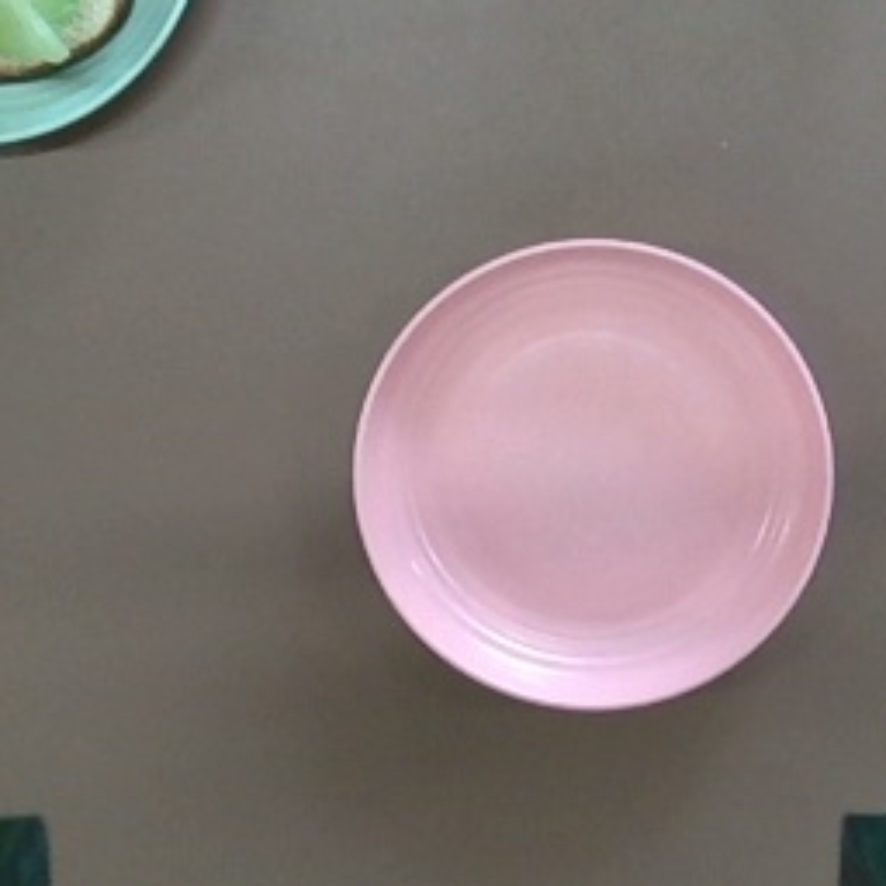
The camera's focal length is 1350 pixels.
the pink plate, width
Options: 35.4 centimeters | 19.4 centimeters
19.4 centimeters
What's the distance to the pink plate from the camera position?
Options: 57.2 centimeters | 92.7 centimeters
57.2 centimeters
